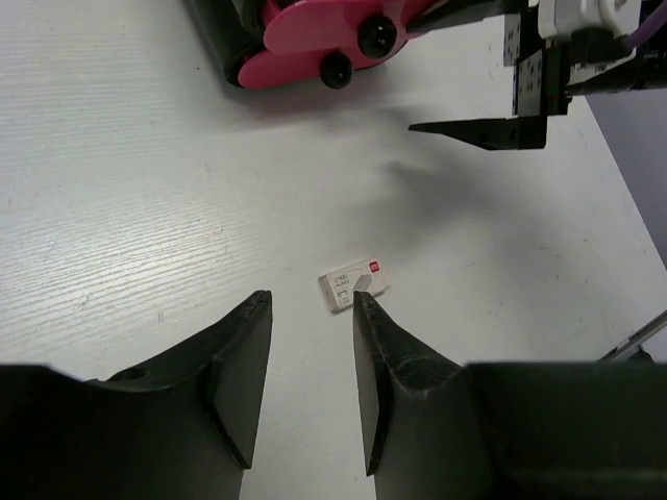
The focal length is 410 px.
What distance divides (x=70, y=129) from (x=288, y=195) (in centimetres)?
16.7

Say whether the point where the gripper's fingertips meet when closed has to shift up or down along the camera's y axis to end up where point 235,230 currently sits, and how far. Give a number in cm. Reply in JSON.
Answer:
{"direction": "up", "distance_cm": 3.5}

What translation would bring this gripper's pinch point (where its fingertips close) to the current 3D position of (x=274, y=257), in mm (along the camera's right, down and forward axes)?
(-36, -14, 181)

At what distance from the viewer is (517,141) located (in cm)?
26.7

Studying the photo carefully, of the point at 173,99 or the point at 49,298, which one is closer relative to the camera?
the point at 49,298

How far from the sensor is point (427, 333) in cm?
37.4

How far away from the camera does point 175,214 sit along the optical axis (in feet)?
1.005

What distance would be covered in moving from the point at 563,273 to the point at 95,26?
1.727 ft

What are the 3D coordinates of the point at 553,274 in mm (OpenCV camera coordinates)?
(264, 24, 469)

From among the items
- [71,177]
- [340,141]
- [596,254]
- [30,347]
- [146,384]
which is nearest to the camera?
[146,384]

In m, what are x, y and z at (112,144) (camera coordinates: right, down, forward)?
(-0.158, -0.081, 0.300)

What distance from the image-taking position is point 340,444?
0.314 m

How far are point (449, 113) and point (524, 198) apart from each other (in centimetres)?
13.5

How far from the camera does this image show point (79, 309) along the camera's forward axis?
0.265 meters

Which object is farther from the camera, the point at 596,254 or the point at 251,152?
the point at 596,254

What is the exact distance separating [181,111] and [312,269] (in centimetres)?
16.6

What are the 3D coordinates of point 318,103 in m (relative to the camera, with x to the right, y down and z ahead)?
(-0.007, -0.143, 0.389)

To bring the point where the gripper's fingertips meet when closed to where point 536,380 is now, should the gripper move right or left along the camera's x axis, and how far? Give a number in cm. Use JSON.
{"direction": "right", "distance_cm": 2.2}

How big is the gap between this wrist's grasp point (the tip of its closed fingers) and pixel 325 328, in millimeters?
189

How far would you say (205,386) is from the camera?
7.4 cm

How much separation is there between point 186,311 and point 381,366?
0.240 metres

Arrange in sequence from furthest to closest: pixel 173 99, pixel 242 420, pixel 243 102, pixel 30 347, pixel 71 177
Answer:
pixel 243 102
pixel 173 99
pixel 71 177
pixel 30 347
pixel 242 420

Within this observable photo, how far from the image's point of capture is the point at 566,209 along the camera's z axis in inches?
20.12

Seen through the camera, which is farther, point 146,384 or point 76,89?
point 76,89

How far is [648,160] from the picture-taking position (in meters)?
0.591

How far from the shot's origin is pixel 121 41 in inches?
12.69

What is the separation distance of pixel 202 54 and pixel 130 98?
77 mm
